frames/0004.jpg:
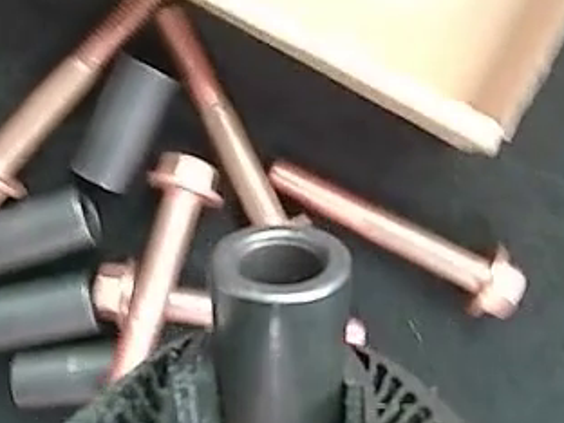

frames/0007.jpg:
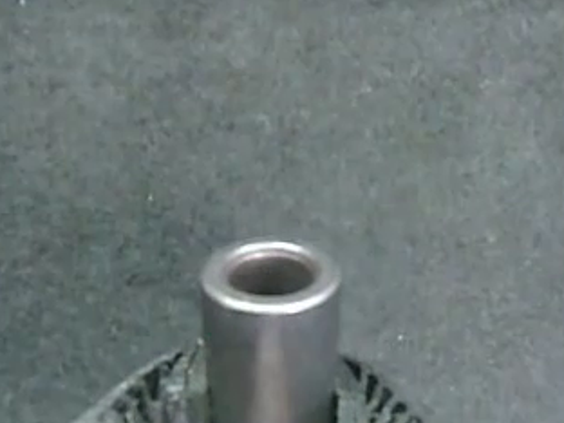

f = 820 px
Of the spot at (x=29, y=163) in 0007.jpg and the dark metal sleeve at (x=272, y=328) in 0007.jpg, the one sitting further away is the spot at (x=29, y=163) in 0007.jpg.
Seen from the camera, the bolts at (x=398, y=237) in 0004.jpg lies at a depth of 22.8cm.
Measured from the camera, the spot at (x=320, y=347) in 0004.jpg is 11.1cm away.
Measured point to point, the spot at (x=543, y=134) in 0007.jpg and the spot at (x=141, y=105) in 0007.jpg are 7.5cm apart.
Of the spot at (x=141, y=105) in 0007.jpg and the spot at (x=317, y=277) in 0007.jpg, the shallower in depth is the spot at (x=317, y=277) in 0007.jpg.
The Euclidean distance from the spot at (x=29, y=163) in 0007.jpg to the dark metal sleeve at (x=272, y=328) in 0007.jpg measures 6.7cm.
